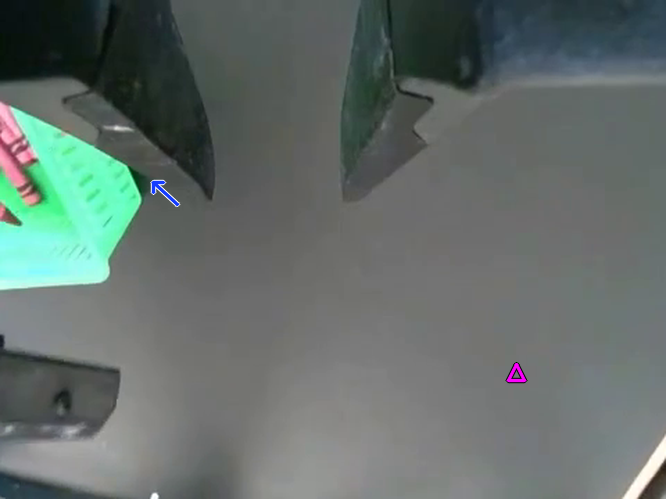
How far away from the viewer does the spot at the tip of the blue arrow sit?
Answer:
9.2 inches.
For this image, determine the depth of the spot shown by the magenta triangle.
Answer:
10.1 inches.
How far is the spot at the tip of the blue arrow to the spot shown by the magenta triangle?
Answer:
8.8 inches.
